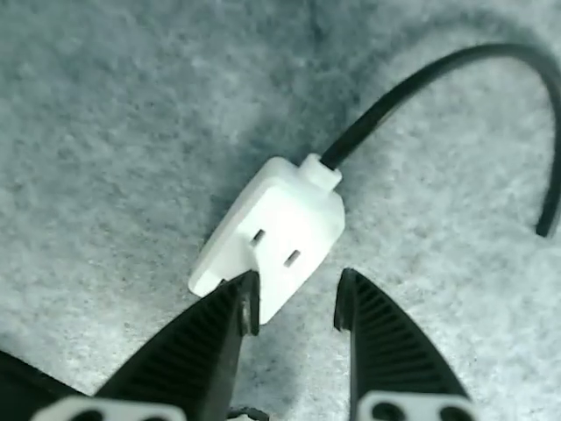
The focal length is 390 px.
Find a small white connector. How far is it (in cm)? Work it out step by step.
Location: (281, 227)
Edges: (232, 207), (317, 266)
Size in the image = √((317 - 232)² + (266 - 207)²) = 103 px
True size ≈ 3.3 cm
Distance from the camera = focal length × true size / size in the image = 390 × 3.3 / 103 = 12.5 cm
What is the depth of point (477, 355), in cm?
15.8
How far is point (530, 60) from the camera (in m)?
0.099
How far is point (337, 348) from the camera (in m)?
0.158
